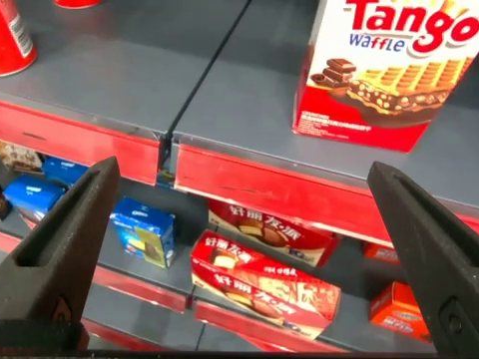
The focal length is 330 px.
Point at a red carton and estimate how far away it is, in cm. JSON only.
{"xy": [282, 295], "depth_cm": 50.1}
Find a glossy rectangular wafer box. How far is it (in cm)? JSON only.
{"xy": [394, 48], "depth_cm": 21.4}
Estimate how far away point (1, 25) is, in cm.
30.5
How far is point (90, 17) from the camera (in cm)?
41.3
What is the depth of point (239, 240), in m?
0.672
